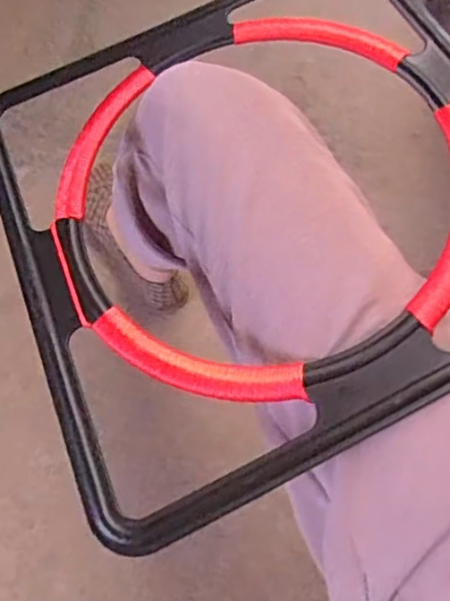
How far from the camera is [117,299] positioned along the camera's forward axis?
903 mm

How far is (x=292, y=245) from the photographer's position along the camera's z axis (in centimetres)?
35.7

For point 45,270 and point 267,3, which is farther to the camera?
point 267,3

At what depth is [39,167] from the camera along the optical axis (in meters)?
0.956

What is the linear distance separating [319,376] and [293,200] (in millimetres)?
108

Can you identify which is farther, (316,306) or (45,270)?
(45,270)

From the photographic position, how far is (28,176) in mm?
959

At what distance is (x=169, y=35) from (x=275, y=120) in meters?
0.123

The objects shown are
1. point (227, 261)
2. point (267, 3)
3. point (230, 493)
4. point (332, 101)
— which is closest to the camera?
point (230, 493)

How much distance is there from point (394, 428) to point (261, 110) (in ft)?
0.713

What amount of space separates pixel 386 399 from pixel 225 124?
0.195 metres

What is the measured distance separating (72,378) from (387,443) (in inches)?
7.05

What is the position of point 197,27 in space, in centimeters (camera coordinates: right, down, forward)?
(-2.2, -21.0, 44.8)

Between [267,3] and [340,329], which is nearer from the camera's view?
[340,329]

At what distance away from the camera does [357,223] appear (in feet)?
1.243

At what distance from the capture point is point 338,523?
353 mm

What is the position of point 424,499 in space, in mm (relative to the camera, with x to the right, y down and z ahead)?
(99, 96, 316)

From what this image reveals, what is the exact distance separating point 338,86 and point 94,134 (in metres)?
0.588

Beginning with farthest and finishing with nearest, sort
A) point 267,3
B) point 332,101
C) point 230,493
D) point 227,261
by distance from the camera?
point 332,101 → point 267,3 → point 227,261 → point 230,493

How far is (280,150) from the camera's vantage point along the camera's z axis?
39.0 cm

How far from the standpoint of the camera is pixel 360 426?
330mm

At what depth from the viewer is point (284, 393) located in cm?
34.7

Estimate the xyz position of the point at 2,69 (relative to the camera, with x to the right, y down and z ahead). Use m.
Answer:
(-0.365, -0.379, 0.986)
